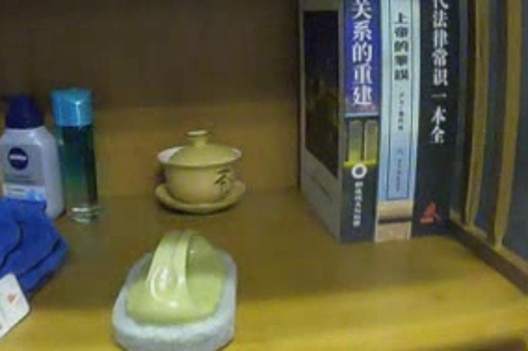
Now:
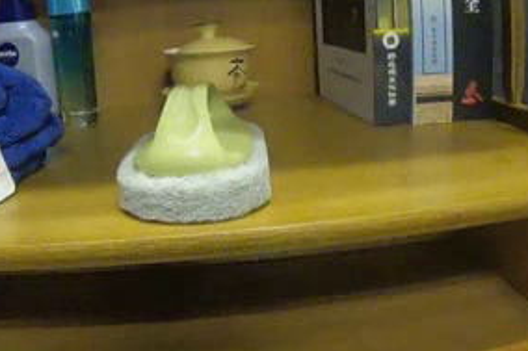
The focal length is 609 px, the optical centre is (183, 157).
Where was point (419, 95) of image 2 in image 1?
[381, 217]
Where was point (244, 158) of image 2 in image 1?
[213, 310]
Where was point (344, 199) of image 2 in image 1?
[294, 339]
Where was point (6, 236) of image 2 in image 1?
out of view
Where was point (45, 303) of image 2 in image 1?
out of view
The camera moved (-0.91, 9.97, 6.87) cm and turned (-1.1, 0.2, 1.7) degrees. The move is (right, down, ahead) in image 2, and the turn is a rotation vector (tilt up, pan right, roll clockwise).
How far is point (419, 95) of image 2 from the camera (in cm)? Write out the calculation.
Same point in image 1: (381, 217)
Lens distortion: too large to triangulate
Depth ≈ 45.2 cm
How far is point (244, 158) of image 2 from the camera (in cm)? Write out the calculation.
Same point in image 1: (213, 310)
Lens distortion: too large to triangulate
Depth ≈ 30.2 cm
